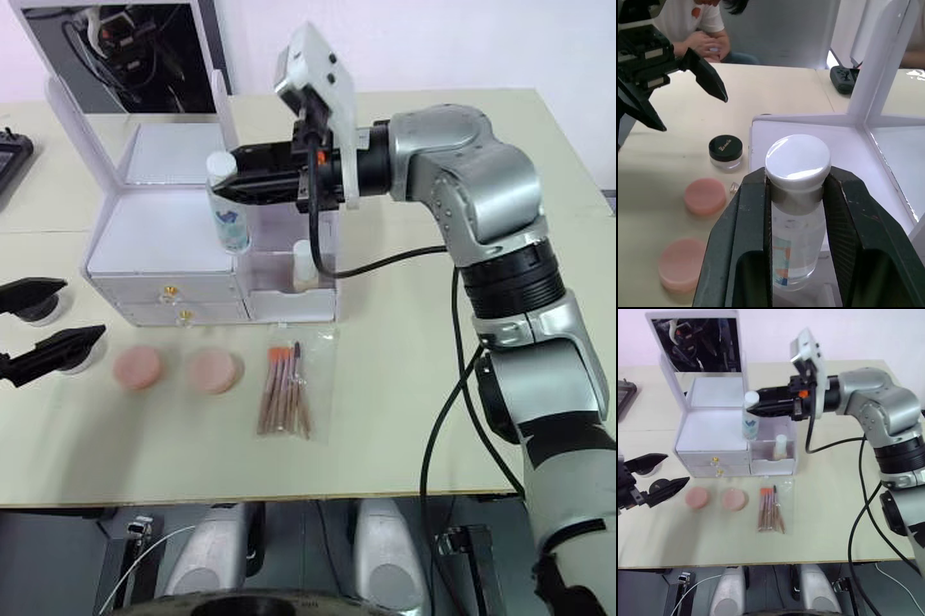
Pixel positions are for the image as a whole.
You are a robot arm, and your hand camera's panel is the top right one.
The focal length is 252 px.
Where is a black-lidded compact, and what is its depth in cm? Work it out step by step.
Pixel: (725, 150)
Edges: (709, 152), (742, 152)
Span in pixels = 742 − 709 = 33 px
Real span ≈ 5.0 cm
Distance from the camera = focal length × real span / span in pixels = 252 × 5.0 / 33 = 38.2 cm
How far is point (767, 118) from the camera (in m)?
0.278
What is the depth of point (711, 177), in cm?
36.7
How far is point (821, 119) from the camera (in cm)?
28.6
